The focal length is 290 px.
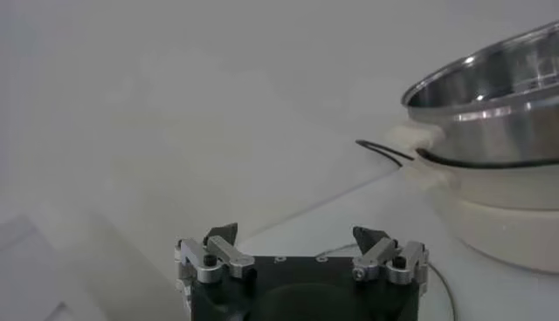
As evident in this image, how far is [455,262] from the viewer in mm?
390

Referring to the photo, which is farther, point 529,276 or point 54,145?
point 54,145

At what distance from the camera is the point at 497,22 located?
2.062 ft

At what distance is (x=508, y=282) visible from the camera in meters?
0.336

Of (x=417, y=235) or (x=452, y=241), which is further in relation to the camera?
(x=417, y=235)

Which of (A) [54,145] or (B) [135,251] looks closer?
(A) [54,145]

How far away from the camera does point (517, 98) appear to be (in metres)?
0.259

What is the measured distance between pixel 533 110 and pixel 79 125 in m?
0.743

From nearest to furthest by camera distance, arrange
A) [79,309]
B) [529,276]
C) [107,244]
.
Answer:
[529,276]
[79,309]
[107,244]

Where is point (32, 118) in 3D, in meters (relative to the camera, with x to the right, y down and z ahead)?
(-0.514, -0.098, 0.594)

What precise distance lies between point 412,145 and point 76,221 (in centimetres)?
73.0

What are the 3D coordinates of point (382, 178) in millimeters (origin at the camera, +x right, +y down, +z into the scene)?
(254, 32, 712)

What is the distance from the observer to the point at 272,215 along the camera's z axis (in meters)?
0.709

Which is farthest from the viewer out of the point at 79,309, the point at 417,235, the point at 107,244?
the point at 107,244

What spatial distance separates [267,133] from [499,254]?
46.0 cm

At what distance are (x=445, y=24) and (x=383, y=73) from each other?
0.167m

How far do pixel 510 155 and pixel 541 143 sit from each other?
2.6 centimetres

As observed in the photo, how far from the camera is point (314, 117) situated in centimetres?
65.1

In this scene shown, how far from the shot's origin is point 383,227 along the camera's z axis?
20.95 inches

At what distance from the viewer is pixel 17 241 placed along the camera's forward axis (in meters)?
0.569

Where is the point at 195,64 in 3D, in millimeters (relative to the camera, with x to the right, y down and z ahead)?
(-175, -208, 597)

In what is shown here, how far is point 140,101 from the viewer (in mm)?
608

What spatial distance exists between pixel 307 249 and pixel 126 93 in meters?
0.492
